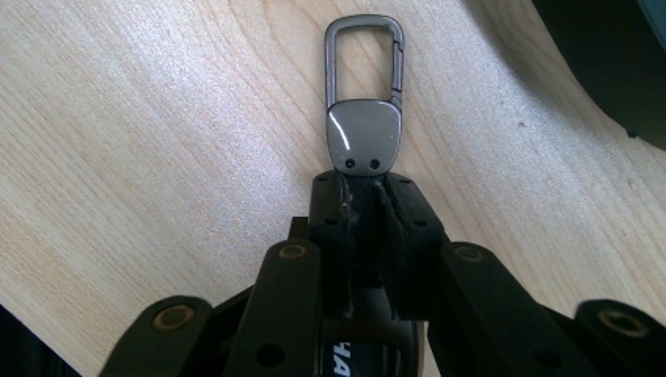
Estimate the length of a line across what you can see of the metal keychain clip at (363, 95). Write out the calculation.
Real size ≈ 2.1 cm
Edge pixels: (325, 95), (401, 95)
Apparent size = 401 − 325 = 76 px
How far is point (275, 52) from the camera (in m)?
0.096
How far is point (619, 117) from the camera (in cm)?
9.3
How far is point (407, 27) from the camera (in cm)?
9.4
